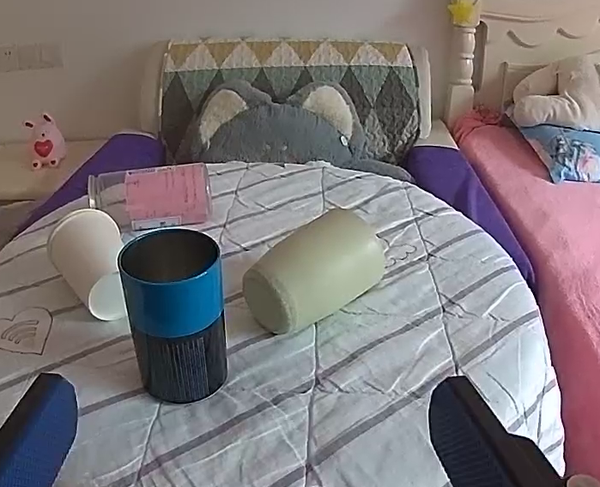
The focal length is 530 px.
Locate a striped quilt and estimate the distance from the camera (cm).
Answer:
[261,447], 32.5 cm

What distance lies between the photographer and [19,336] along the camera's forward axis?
40.9 cm

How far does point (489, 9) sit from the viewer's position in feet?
4.310

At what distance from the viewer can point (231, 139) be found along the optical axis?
1216mm

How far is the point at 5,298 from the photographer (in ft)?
1.491

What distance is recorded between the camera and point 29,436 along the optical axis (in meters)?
0.088

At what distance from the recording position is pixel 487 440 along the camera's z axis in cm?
9.1

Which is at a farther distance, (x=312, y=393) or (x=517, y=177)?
(x=517, y=177)

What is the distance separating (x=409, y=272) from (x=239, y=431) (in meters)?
0.251

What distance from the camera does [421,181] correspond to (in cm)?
111.5

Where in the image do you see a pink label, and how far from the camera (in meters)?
(154, 195), 0.560 meters

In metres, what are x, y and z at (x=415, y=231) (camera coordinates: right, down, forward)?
(0.131, -0.013, 0.590)

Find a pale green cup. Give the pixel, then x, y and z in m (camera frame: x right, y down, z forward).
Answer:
(314, 281), at (0.012, 0.030, 0.417)

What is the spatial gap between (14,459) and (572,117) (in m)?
1.392

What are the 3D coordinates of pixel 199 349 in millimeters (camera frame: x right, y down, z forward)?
(-66, 70, 341)

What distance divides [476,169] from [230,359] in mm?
991

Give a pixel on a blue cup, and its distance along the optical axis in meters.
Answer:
(172, 314), 0.317 meters

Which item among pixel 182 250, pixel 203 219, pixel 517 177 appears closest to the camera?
pixel 182 250

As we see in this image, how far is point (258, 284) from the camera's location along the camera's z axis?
419 mm

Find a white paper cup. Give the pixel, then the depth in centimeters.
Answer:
(87, 258), 43.1 centimeters

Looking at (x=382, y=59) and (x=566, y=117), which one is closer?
(x=566, y=117)

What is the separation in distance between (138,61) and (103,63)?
0.390 ft
